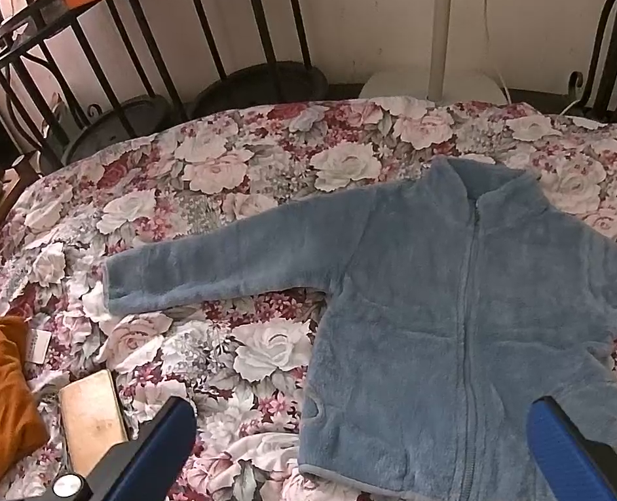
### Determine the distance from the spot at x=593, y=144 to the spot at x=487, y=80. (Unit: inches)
Approximately 18.3 inches.

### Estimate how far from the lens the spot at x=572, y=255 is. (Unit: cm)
Approximately 43.4 centimetres.

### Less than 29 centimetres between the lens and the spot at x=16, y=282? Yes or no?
No.

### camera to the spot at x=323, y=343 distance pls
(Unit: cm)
Approximately 43.9 centimetres.

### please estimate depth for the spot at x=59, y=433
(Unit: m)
Approximately 0.393 metres.

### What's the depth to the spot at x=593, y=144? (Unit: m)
Approximately 0.498 metres.

